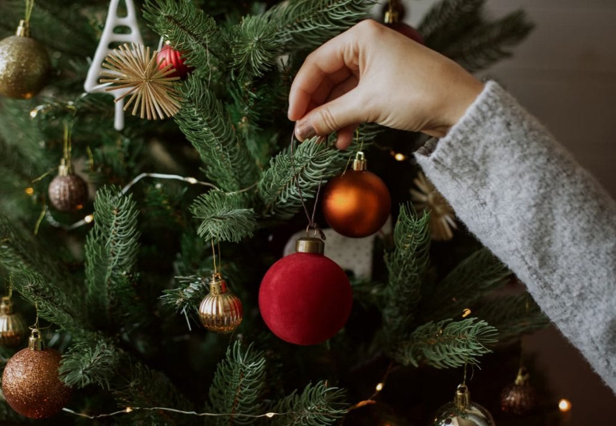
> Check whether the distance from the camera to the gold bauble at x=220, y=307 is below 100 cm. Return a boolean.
True
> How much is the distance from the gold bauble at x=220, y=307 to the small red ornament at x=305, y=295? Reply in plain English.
Around 8.3 cm, point to point.
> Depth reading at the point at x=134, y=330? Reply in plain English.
I'd say 75.5 cm.
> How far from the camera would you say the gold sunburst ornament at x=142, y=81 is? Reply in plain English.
Approximately 65.0 cm.
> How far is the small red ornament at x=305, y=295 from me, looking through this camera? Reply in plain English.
61.5 cm.
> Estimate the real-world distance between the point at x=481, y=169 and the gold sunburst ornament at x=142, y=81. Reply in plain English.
Roughly 31.1 cm in a straight line.
